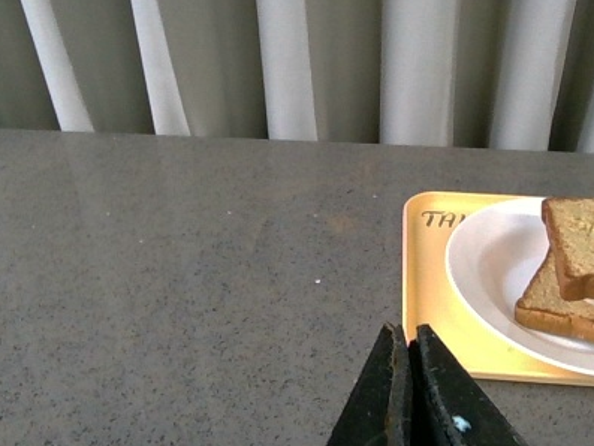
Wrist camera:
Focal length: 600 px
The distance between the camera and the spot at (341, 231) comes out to 21.5 in.
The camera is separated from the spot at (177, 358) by 16.7 in.
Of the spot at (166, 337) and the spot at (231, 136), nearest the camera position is the spot at (166, 337).
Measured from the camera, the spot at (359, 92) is 27.0 in away.
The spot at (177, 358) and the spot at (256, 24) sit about 15.3 in from each other.
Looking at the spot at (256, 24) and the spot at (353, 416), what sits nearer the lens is the spot at (353, 416).
